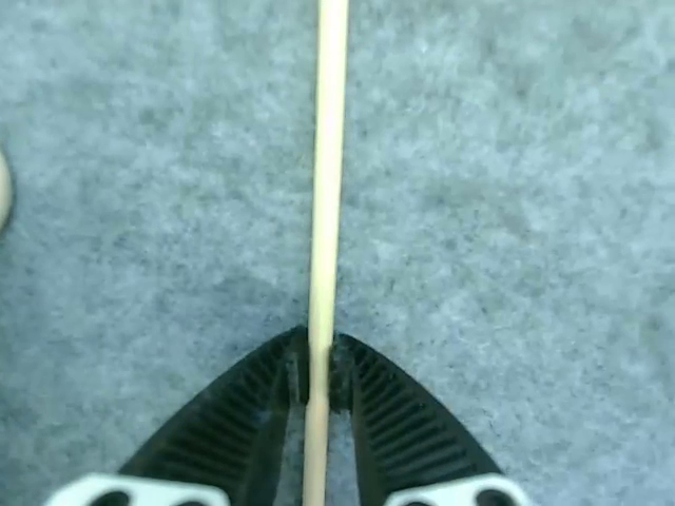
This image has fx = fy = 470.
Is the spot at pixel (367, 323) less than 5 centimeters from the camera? No
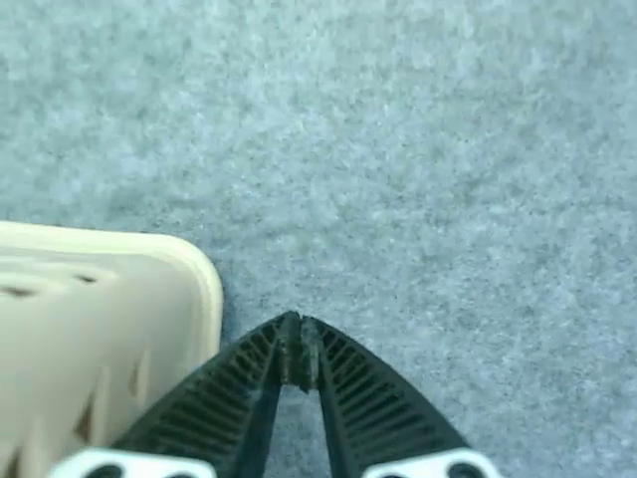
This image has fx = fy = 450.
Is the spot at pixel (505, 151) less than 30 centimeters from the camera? Yes
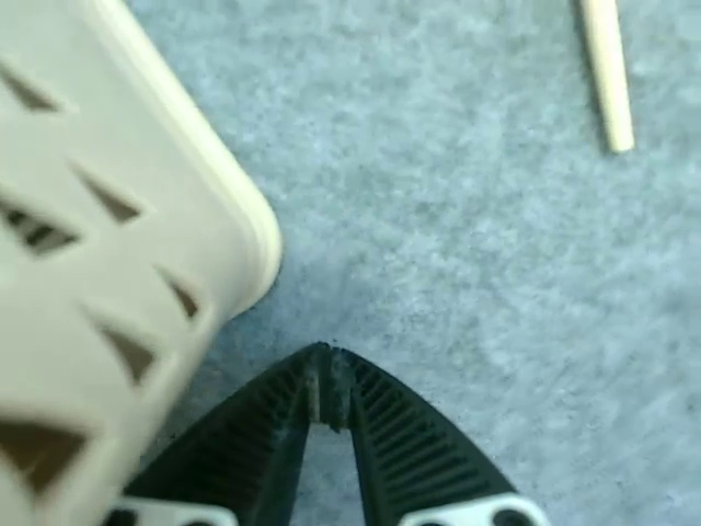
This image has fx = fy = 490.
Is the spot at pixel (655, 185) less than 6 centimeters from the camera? No
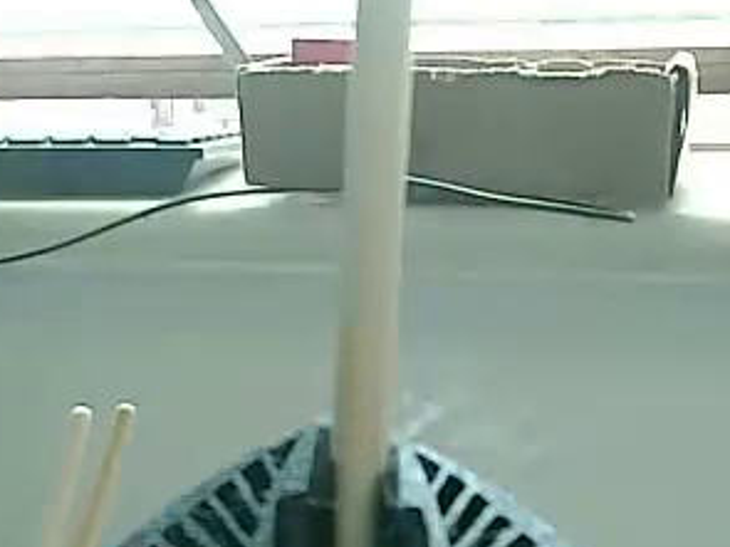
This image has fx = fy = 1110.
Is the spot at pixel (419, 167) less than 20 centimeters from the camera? No
